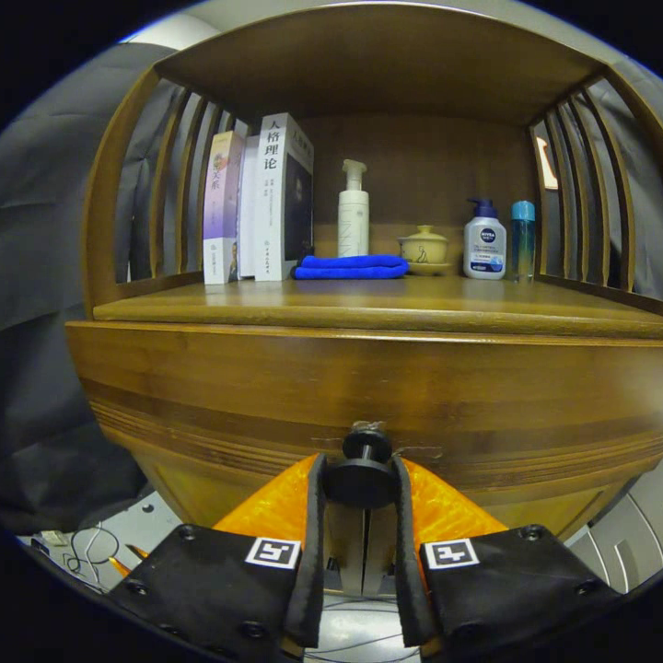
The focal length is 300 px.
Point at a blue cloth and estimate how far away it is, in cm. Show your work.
Position in the image: (360, 265)
Edge pixels: (295, 268), (407, 266)
Span in the image = √((407 - 295)² + (268 - 266)²) = 112 px
Physical span ≈ 13.2 cm
Distance = focal length × physical span / span in the image = 300 × 13.2 / 112 = 35.4 cm
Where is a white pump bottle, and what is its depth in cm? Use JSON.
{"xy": [352, 199], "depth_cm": 37.3}
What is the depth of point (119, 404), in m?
0.206
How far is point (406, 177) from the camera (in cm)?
44.3
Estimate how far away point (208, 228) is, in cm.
30.4
